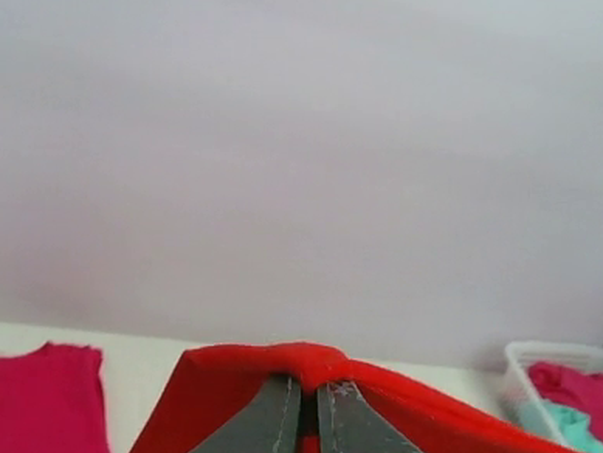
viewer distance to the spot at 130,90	72.7 cm.
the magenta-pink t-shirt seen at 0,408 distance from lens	74.1 cm.
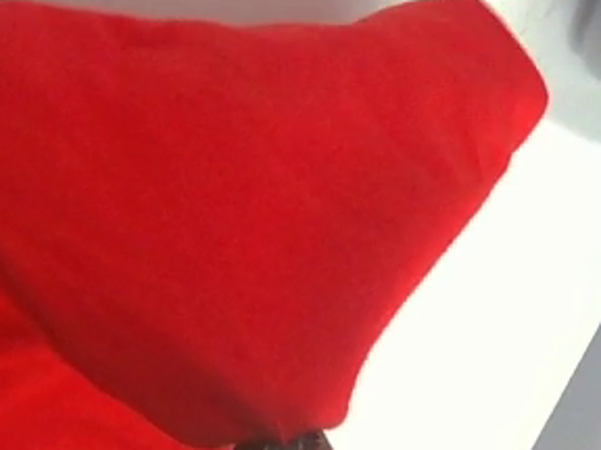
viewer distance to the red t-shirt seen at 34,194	15.4 cm.
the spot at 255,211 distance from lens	17.1 cm.
